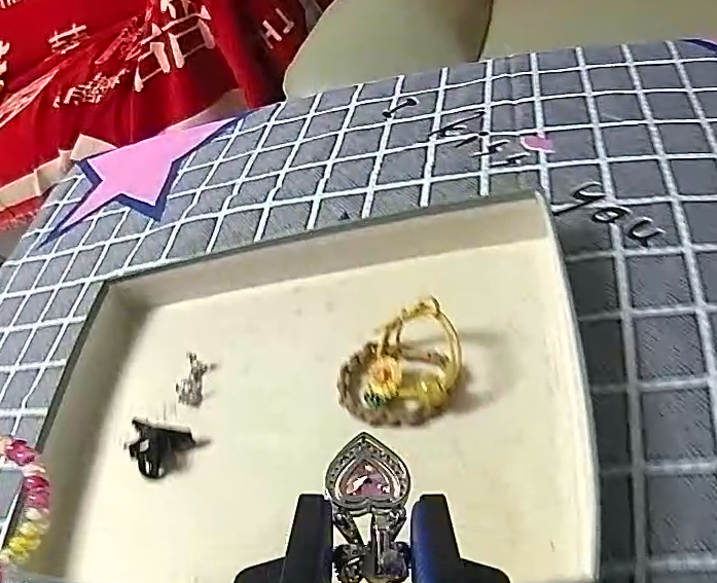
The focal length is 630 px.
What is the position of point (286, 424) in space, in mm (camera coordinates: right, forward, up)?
(-37, 313, -67)

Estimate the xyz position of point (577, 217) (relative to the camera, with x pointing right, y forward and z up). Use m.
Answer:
(0.127, 0.352, 0.045)

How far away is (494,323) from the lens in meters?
0.317

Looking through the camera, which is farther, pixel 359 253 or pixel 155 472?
pixel 359 253

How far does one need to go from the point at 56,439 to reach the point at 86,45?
4.524 ft

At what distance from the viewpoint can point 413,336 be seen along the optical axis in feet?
1.074

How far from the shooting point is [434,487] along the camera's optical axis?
265 mm

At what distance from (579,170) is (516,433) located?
0.192 metres

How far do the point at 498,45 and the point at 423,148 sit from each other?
406 millimetres

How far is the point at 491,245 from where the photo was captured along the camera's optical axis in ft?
1.156

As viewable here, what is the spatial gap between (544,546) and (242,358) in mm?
200

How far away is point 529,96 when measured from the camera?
454mm

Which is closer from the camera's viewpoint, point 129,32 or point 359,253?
point 359,253

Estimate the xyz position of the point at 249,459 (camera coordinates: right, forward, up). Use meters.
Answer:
(-0.055, 0.307, -0.083)

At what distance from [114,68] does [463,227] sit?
40.09 inches

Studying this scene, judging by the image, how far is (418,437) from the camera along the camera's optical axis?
0.934 feet

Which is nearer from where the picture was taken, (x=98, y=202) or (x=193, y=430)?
(x=193, y=430)

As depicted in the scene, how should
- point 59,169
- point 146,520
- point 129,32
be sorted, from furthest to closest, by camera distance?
point 129,32 > point 59,169 > point 146,520

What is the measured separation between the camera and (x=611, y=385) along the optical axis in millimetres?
272

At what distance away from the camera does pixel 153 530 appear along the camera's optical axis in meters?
0.296

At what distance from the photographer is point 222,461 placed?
31.1 cm

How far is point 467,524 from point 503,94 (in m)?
0.338

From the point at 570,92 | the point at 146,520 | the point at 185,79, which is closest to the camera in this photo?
the point at 146,520
